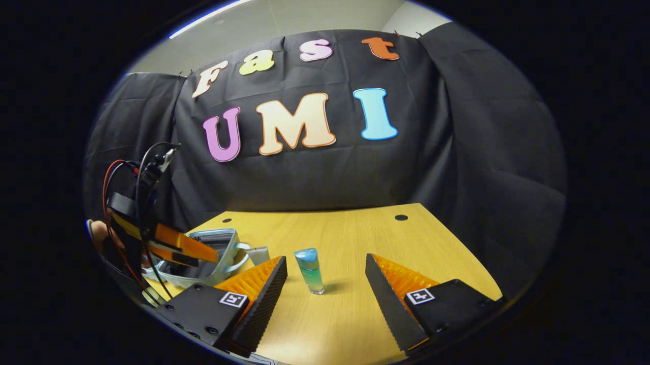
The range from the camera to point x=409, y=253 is 39.7 centimetres.
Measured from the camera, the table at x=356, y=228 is 60.5 centimetres away.
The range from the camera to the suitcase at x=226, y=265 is 33.6 centimetres.
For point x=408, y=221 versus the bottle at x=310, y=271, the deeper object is point x=408, y=221.
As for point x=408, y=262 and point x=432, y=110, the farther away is point x=432, y=110.
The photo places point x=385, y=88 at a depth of 61.5 centimetres.
